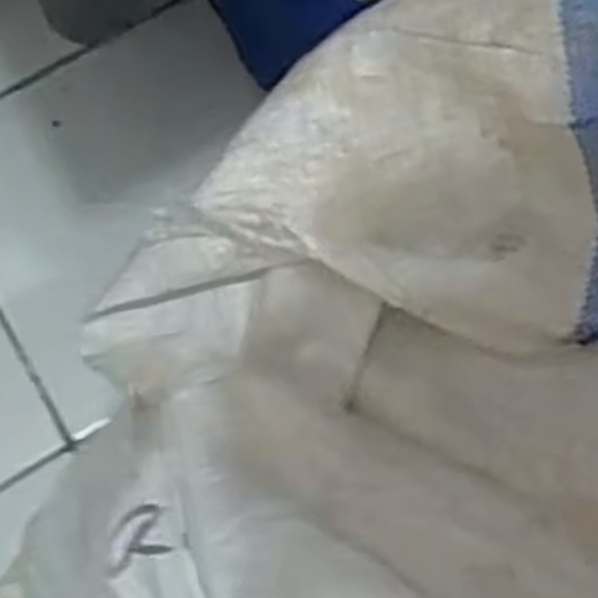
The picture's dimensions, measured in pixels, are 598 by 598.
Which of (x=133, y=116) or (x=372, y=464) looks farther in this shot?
(x=133, y=116)

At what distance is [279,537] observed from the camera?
1.690ft

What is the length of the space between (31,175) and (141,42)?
15.8cm

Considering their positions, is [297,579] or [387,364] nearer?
[297,579]

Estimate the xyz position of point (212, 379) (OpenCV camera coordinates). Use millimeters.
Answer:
(-44, 40, 556)

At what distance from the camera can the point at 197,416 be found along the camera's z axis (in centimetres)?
55.1

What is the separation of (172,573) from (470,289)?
0.292m

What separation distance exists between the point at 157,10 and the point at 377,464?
55.3cm

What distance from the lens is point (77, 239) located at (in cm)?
89.6

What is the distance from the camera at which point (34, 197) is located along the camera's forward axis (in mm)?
901

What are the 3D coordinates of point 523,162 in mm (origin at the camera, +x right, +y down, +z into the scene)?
(122, -75, 593)

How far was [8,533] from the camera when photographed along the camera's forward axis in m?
0.860

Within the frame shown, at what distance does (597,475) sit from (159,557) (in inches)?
11.74

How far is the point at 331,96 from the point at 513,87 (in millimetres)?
114

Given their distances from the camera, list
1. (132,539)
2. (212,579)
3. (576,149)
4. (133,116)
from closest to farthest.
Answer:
(212,579)
(576,149)
(132,539)
(133,116)

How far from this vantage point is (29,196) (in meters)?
0.902

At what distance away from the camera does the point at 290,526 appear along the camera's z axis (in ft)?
1.702

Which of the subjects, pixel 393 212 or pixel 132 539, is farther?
pixel 132 539

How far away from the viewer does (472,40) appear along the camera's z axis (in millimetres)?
593

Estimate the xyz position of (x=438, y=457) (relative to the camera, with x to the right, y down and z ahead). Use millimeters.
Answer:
(70, 79, 562)

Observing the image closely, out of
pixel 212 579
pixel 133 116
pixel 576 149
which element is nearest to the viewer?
pixel 212 579

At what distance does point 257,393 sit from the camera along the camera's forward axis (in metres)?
0.557

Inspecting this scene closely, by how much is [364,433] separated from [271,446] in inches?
2.01
